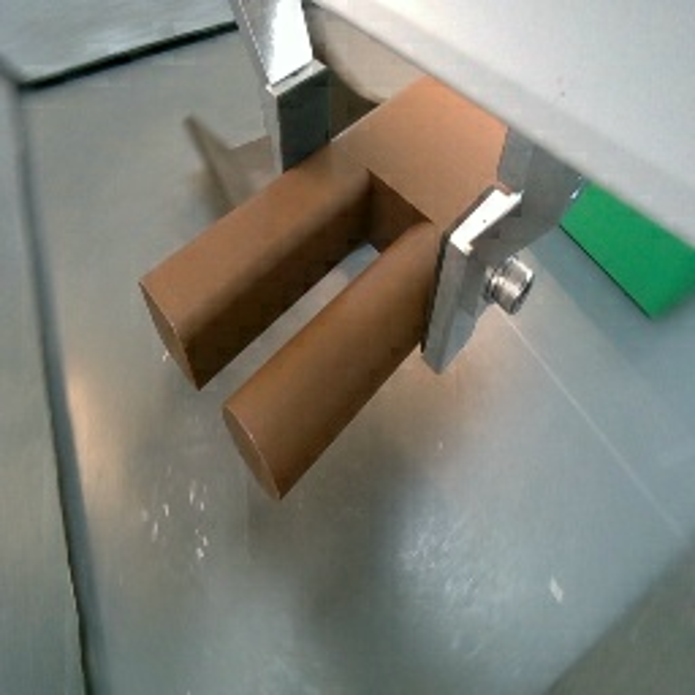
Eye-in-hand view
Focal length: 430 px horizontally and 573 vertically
Range to pixel [161, 644]?
Answer: 7.0 in.
Range to pixel [28, 156]?
Answer: 13.6 in.
Range to pixel [443, 248]?
Answer: 4.5 in.
Range to pixel [134, 50]?
Answer: 16.4 in.
Range to pixel [395, 313]?
Answer: 5.1 in.
Range to pixel [71, 481]?
Answer: 8.4 in.
Measure pixel [443, 248] to pixel [28, 156], straight line.
Answer: 14.9 in.
Camera-to-pixel [414, 318] range?
Answer: 5.2 in.
